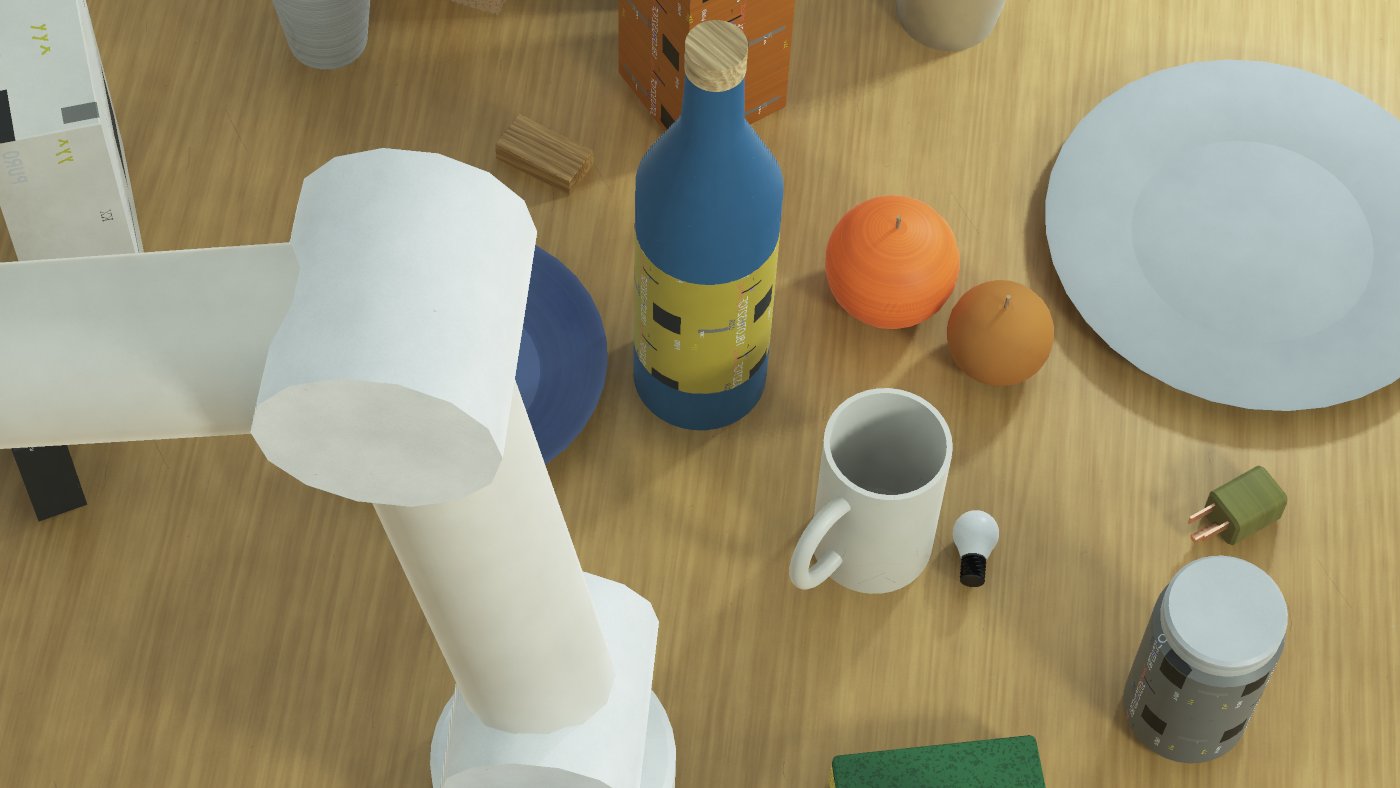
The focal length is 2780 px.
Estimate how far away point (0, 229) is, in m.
1.617
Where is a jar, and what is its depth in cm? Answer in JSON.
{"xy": [1205, 659], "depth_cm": 136.4}
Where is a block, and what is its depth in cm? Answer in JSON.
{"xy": [544, 154], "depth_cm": 163.7}
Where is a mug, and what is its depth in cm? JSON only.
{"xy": [867, 523], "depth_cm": 144.4}
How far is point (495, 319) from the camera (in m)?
1.054
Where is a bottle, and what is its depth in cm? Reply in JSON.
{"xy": [706, 246], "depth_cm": 140.1}
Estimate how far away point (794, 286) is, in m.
1.612
